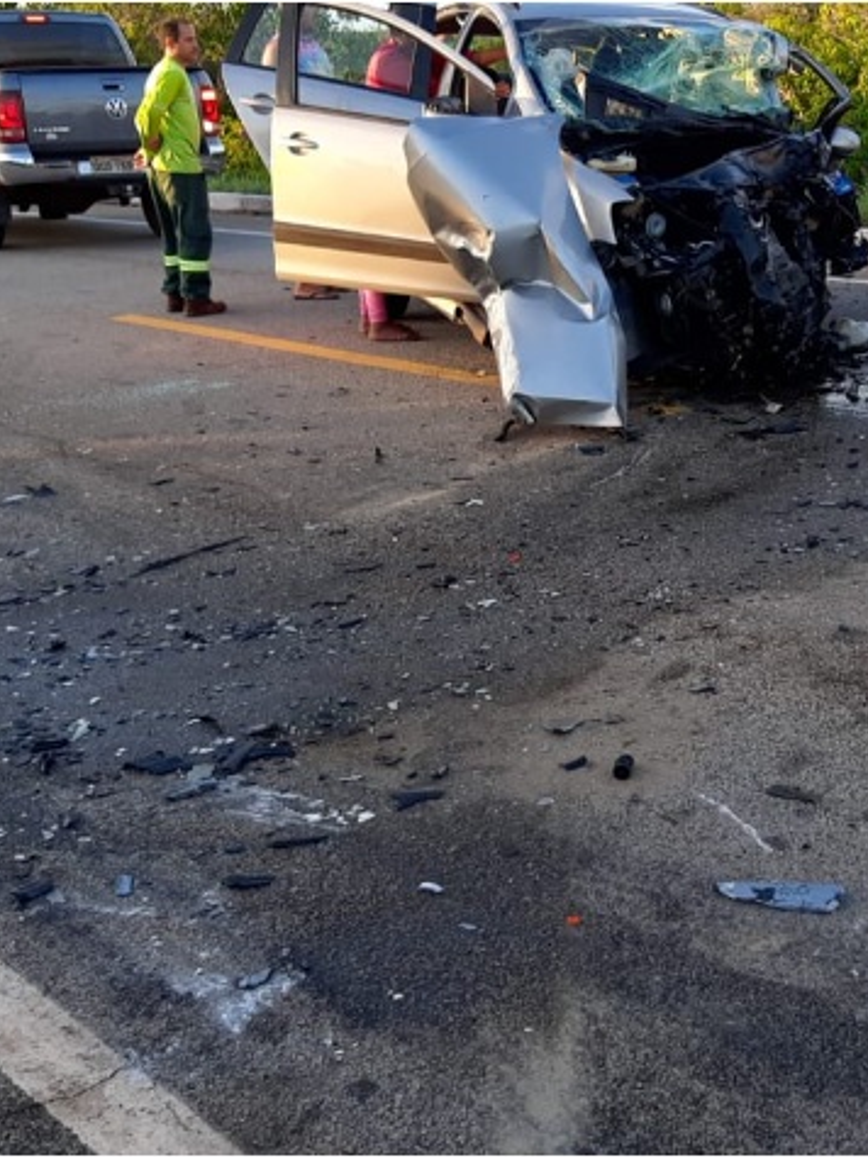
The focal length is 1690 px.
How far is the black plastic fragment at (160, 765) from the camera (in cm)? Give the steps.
Opposite edges: (125, 761), (191, 766)
Real size ~ 16.4 cm
Size in pixels = sqrt((191 - 125)**2 + (766 - 761)**2) = 66 px
Depth = focal length * real size / size in pixels = 1690 * 16.4 / 66 = 419.9 cm
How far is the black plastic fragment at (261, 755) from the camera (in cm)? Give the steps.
Opposite edges: (219, 766), (292, 745)
Real size ~ 18.9 cm
Size in pixels = sqrt((292 - 219)**2 + (766 - 745)**2) = 76 px
Depth = focal length * real size / size in pixels = 1690 * 18.9 / 76 = 420.3 cm
